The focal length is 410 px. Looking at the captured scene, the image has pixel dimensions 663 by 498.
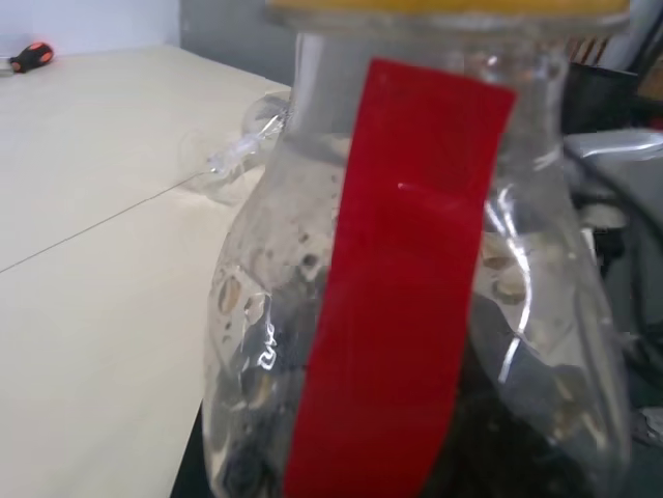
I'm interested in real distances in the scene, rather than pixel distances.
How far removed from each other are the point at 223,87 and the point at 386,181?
659 millimetres

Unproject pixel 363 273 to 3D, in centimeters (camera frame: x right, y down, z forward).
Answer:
(0.5, 0.4, 6.8)

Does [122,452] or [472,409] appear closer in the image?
[472,409]

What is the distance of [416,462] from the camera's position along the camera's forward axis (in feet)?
0.200

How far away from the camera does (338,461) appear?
62 millimetres

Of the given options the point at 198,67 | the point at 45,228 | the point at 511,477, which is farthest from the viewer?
the point at 198,67

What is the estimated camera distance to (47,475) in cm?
17.9

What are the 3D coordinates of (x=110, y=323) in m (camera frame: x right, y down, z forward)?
(-0.136, 0.045, 0.248)

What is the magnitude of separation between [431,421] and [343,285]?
0.99 inches

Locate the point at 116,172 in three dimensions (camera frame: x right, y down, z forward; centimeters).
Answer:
(-20.7, -7.4, 38.7)

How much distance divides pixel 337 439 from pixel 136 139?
1.536 ft

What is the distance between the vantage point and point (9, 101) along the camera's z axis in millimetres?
477

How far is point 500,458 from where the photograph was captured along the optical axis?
6.2cm

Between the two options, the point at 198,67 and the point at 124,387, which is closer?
the point at 124,387

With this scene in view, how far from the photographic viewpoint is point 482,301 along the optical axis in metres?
0.071

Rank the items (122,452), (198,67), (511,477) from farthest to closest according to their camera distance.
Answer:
(198,67) > (122,452) > (511,477)

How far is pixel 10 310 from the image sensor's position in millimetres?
241

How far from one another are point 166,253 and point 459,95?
0.278 meters

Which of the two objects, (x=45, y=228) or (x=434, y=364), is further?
(x=45, y=228)

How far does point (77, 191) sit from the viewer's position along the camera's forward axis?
0.353 meters

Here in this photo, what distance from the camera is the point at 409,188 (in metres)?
0.072

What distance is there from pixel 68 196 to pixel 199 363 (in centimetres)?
21.3

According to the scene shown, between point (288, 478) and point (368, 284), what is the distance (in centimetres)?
3.3
